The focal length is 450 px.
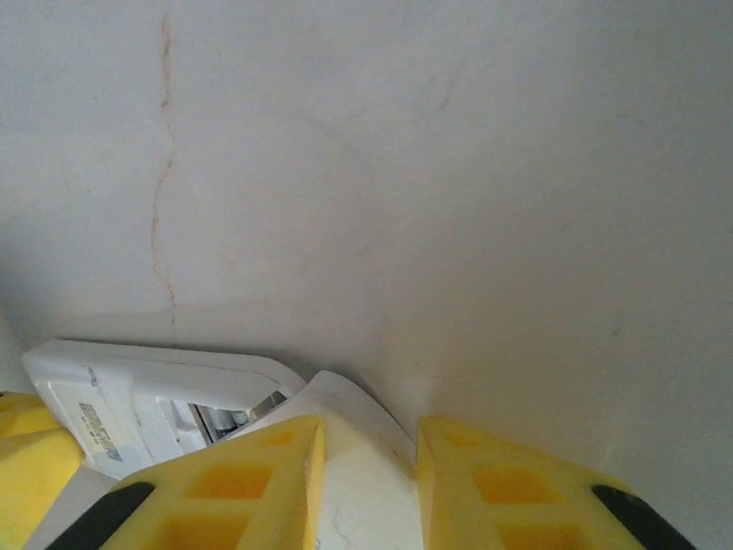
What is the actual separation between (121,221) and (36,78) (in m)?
0.042

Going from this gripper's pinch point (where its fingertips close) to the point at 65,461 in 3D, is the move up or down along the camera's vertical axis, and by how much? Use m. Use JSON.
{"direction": "down", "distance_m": 0.035}

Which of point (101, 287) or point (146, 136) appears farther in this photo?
point (101, 287)

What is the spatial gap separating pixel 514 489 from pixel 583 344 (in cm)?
2.6

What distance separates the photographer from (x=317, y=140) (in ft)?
0.263

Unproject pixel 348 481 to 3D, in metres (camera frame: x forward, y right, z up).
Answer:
(0.095, -0.003, -0.044)

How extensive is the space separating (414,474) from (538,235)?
2.26 inches

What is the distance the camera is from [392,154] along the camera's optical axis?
74 millimetres

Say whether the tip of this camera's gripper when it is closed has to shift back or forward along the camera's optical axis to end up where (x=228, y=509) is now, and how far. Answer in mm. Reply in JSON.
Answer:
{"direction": "back", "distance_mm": 35}

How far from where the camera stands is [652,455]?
0.072 metres

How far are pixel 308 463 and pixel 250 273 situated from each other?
0.150ft

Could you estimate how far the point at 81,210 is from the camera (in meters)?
0.131

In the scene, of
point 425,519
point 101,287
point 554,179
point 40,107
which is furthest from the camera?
point 101,287

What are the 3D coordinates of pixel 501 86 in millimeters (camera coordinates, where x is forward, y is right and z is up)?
(61, 19, 26)

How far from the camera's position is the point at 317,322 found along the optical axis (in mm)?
99

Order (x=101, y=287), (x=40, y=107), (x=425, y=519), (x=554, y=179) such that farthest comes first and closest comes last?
(x=101, y=287), (x=40, y=107), (x=425, y=519), (x=554, y=179)

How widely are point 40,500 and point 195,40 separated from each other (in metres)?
0.164

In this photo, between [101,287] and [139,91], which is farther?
[101,287]

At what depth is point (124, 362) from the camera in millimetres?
130

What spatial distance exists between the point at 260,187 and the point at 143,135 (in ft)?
0.117

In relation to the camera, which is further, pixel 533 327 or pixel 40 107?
pixel 40 107

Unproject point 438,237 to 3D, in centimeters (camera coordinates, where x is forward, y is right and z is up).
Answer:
(7.6, 1.2, 0.6)

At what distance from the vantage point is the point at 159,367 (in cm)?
12.1

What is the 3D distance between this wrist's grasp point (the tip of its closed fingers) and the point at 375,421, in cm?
0.3

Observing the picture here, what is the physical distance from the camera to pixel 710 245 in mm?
56

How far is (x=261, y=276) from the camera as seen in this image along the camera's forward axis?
0.336ft

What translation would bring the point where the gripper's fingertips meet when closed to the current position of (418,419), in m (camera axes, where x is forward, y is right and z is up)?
(-0.003, 0.010, 0.004)
